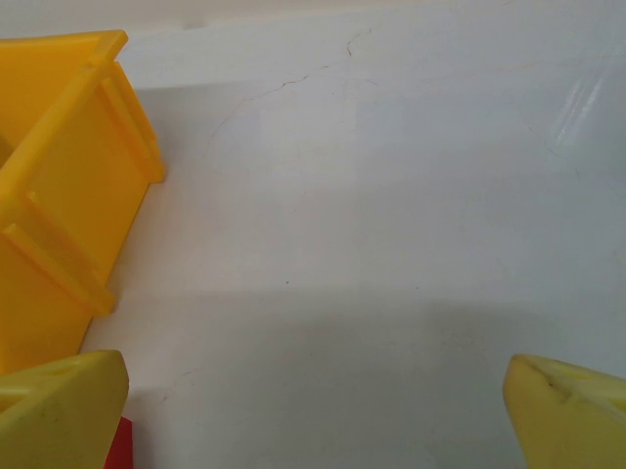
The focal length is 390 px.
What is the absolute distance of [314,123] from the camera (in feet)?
0.854

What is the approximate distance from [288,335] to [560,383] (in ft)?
0.362

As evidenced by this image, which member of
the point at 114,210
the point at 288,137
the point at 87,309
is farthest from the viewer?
the point at 288,137

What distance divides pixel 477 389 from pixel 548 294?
56 millimetres

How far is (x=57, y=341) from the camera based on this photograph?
15.4cm

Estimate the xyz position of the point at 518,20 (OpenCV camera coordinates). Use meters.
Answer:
(0.176, -0.182, 0.322)

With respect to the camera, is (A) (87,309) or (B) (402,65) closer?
(A) (87,309)

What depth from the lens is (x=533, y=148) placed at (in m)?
0.225

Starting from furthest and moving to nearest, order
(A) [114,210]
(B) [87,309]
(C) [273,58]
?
1. (C) [273,58]
2. (A) [114,210]
3. (B) [87,309]

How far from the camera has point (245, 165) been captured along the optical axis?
0.241 meters

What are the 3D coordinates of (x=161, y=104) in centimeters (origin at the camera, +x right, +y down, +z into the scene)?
(-11.6, -10.2, 29.7)

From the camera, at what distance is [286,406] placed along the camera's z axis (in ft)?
0.488

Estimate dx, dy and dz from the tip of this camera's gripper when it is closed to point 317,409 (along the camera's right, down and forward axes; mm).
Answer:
(1, 34, 53)

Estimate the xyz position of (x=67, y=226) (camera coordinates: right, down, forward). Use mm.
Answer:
(-99, -3, 155)

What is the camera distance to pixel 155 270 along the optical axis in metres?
0.197

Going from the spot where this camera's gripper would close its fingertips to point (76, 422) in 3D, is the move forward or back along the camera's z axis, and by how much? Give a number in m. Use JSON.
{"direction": "back", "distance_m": 0.017}

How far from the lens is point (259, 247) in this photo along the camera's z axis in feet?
0.653

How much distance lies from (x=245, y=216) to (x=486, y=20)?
28.1cm

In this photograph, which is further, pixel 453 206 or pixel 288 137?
pixel 288 137

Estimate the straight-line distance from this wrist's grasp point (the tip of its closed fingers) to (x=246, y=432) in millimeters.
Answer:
70

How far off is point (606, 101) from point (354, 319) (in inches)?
8.79

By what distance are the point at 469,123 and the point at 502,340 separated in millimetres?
146

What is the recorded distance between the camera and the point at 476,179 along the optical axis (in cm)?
21.3

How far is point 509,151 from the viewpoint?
22.4 centimetres

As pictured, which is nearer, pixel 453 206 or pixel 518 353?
pixel 518 353

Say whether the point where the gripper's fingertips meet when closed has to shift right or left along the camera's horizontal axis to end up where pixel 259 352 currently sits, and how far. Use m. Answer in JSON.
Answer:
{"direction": "left", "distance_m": 0.023}

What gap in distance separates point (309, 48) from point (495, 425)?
12.04 inches
